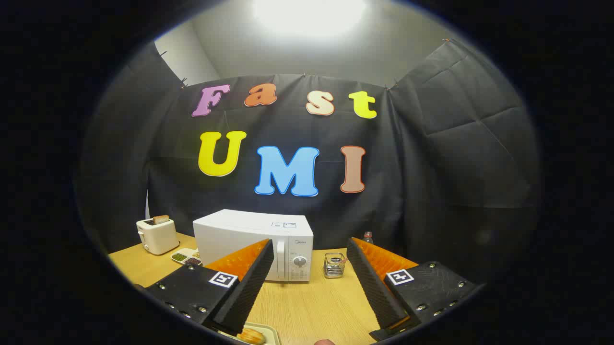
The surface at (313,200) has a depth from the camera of 32 in.
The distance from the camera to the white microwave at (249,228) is 17 in.
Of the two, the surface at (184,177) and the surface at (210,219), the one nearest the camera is the surface at (210,219).
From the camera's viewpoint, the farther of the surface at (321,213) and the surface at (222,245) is the surface at (321,213).
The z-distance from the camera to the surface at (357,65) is 55 in.
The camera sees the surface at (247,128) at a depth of 33 in.
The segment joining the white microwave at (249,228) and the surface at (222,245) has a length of 5 in.
